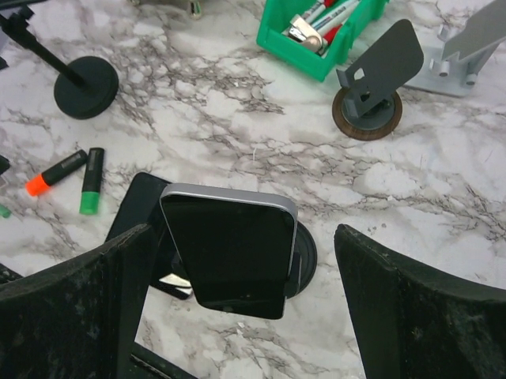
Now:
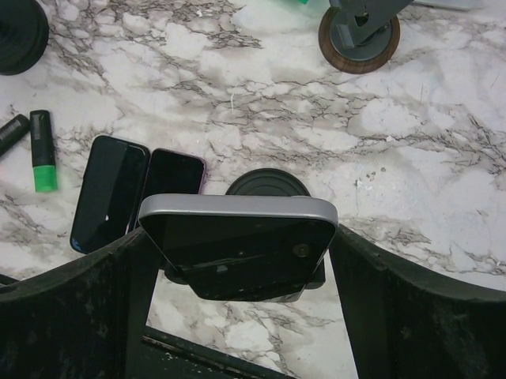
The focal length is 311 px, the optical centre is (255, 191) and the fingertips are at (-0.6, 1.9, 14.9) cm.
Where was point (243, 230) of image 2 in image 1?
[229, 215]
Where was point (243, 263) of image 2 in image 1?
[231, 253]
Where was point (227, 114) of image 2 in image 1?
[248, 165]
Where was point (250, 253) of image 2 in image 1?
[235, 242]
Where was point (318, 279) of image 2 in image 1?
[293, 279]
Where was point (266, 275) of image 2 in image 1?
[250, 271]
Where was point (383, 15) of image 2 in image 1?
[380, 94]
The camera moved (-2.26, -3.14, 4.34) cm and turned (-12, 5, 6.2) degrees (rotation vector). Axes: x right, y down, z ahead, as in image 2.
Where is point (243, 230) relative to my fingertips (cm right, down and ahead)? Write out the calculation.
Same point in image 1: (229, 215)
Lens distortion: small
Without the rotation = (229, 215) rotated by (12, -5, -6.2) degrees = (200, 154)
Disparity in y = 154 − 230 = -76 px
Pixels from centre = 154 − 191 = -37 px
Depth = (focal length × move down − pixels from centre × move ahead) / disparity = (311 × (-3.14) − (-37) × 4.34) / (-76) = (-976.54 − (-160.58)) / (-76) = -815.96 / (-76) = 10.7 cm
Right of the camera = (x − centre x) × depth / focal length = (243 − 255) × 10.7 / 311 = -0.4 cm
Down from the camera = (y − centre y) × depth / focal length = (230 − 191) × 10.7 / 311 = 1.3 cm
Offset = (right, down, depth) − fingertips = (-0.4, 1.3, 10.7) − (-0.6, 1.9, 14.9) = (0.2, -0.6, -4.2) cm
Between the fingers? no
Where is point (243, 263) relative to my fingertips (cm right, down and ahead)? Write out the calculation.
Same point in image 1: (231, 253)
Lens distortion: small
Without the rotation = (231, 253) rotated by (12, -5, -6.2) degrees = (207, 191)
Disparity in y = 191 − 263 = -72 px
Pixels from centre = 191 − 191 = 0 px
Depth = (focal length × move down − pixels from centre × move ahead) / disparity = (311 × (-3.14) − 0 × 4.34) / (-72) = (-976.54 − 0) / (-72) = -976.54 / (-72) = 13.6 cm
Right of the camera = (x − centre x) × depth / focal length = (243 − 255) × 13.6 / 311 = -0.5 cm
Down from the camera = (y − centre y) × depth / focal length = (263 − 191) × 13.6 / 311 = 3.1 cm
Offset = (right, down, depth) − fingertips = (-0.5, 3.1, 13.6) − (-0.6, 1.9, 14.9) = (0.1, 1.2, -1.3) cm
Between the fingers? yes
